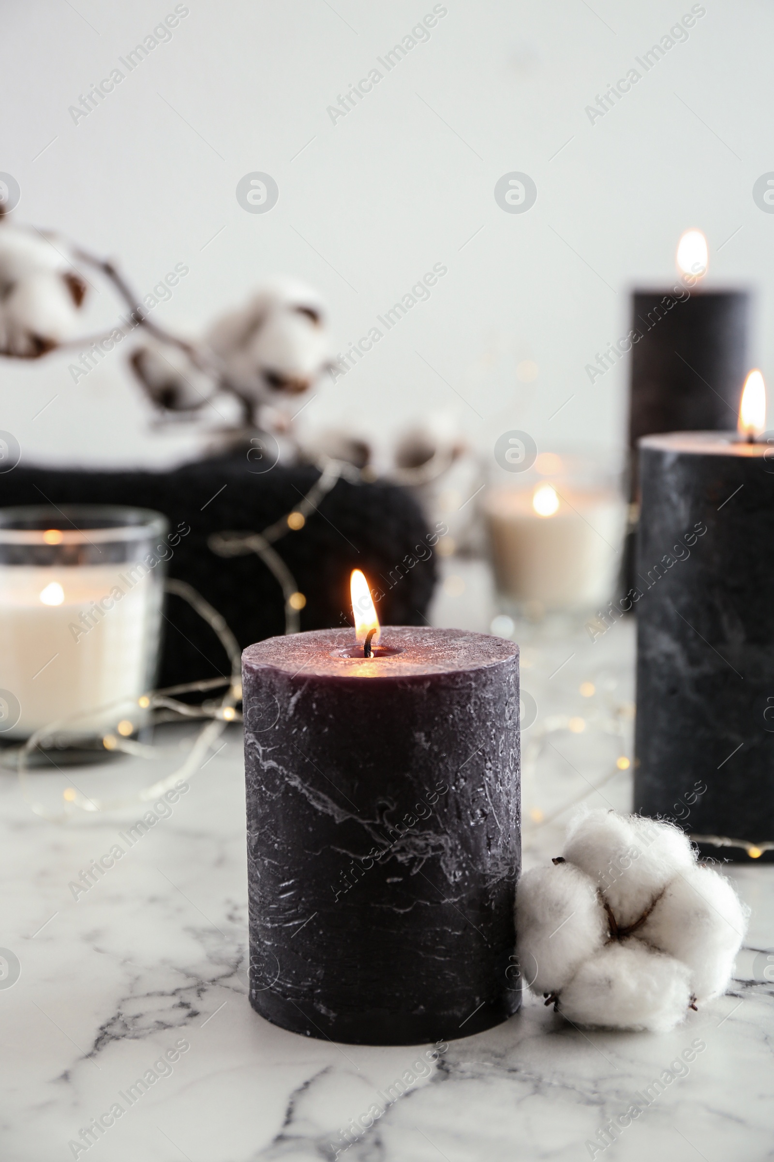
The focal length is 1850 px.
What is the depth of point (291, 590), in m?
0.741
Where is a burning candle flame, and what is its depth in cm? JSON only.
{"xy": [364, 609], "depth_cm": 48.9}
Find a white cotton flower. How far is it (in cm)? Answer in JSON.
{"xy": [628, 925], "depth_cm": 48.1}
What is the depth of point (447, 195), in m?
1.101
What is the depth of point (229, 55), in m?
1.034
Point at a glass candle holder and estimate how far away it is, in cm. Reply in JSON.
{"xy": [556, 535], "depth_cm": 86.5}
